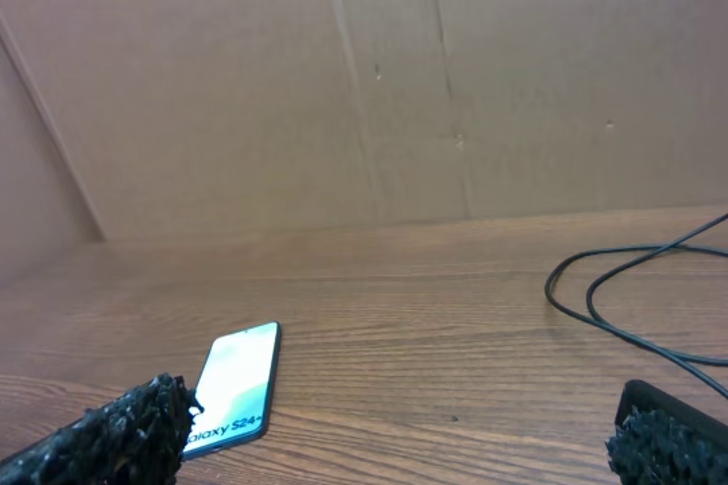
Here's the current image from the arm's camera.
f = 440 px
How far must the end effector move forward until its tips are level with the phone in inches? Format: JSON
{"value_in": 10.0}

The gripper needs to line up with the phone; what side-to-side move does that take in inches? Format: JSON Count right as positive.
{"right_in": -6.4}

